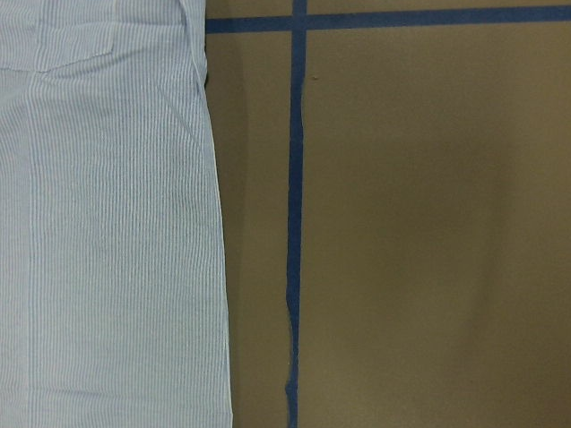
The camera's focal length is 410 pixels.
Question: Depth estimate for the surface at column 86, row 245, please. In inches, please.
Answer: about 12.2 inches

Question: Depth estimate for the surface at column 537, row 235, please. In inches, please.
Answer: about 10.6 inches

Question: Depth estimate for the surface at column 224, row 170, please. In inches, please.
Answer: about 11.6 inches

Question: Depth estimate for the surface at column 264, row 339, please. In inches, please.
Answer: about 11.7 inches

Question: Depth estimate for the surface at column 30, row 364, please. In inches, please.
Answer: about 12.7 inches

